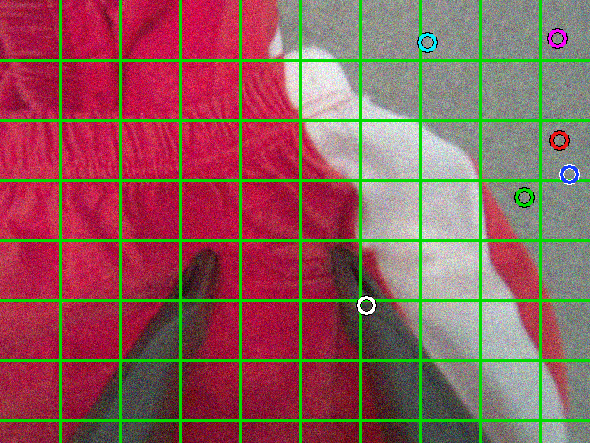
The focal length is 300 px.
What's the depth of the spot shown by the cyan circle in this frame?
0.094 m.
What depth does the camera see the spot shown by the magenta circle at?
0.095 m.
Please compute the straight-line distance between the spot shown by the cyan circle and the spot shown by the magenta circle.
0.042 m.
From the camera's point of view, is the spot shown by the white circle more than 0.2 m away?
No.
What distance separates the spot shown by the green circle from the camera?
0.090 m.
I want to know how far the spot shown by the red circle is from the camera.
0.092 m.
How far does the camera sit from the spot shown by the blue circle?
0.091 m.
